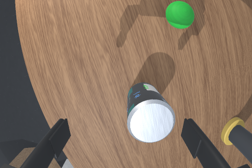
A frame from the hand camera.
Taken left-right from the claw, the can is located 1.1 in to the right.
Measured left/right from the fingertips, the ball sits 3.7 in to the right.
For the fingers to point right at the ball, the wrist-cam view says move up.
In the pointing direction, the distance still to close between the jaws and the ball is 4.8 in.
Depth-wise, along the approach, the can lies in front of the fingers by 1.9 in.
